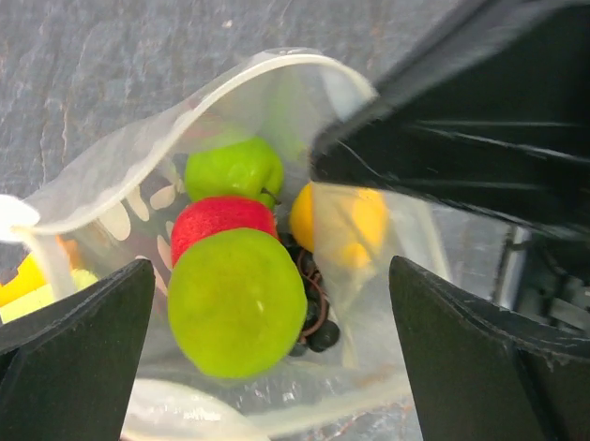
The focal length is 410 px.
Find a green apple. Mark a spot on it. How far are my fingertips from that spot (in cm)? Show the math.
Where the fingertips would meet: at (270, 268), depth ≈ 14.9 cm
Green apple: at (234, 169), depth ≈ 30.3 cm
Forward = object depth − fingertip depth = 30.3 − 14.9 = 15.4 cm
Right of the fingertips ≈ -2.8 cm
Down from the fingertips ≈ -5.4 cm
Total distance = √(forward² + right² + down²) = √(15.4² + (-2.8)² + (-5.4)²) = 16.6 cm
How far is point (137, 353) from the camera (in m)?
0.13
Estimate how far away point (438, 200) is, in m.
0.12
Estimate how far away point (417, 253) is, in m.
0.16
